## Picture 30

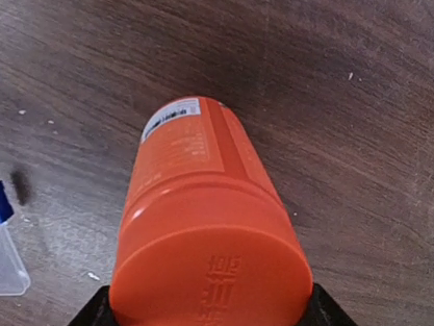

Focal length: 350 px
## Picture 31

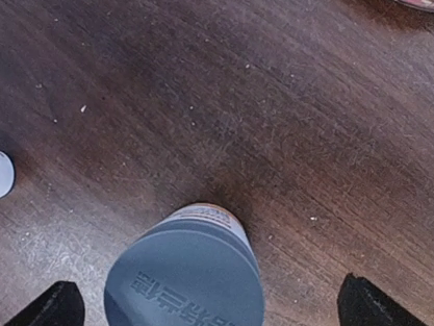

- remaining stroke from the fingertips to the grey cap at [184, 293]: 0.2 inches
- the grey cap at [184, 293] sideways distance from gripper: 0.3 inches to the left
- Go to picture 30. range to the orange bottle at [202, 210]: 3.2 inches
